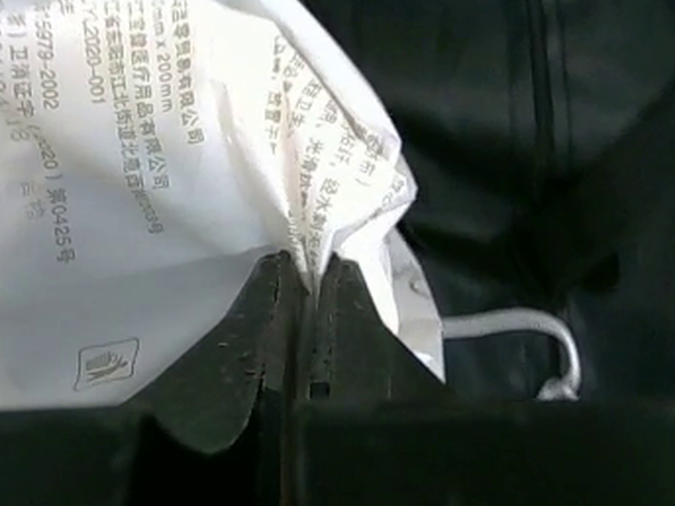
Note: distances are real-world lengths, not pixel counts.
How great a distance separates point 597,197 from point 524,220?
2.6 centimetres

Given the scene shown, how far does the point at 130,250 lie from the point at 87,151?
20 millimetres

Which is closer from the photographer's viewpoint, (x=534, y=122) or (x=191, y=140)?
(x=191, y=140)

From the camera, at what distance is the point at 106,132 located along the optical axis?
0.139 m

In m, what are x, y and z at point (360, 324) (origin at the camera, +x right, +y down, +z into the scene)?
(0.003, 0.010, 0.108)

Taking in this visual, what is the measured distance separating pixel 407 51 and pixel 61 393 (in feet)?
0.449

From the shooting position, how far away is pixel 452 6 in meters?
0.223

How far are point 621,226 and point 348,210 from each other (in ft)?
0.404

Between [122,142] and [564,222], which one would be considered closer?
[122,142]

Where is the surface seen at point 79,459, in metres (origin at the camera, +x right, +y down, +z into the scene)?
(-0.012, 0.010, 0.037)

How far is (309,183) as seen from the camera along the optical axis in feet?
0.446

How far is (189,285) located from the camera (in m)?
0.146

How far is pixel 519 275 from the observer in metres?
0.257

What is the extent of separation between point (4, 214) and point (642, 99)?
173 millimetres

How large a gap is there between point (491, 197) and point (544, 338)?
0.055m

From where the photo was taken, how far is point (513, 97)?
0.737ft

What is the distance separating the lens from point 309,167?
0.137 m

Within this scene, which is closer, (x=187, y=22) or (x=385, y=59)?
(x=187, y=22)

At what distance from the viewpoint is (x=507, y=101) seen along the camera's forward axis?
225 millimetres

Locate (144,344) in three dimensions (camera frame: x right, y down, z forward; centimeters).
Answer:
(-3.6, 1.7, 14.8)

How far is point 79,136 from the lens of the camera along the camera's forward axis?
0.462ft
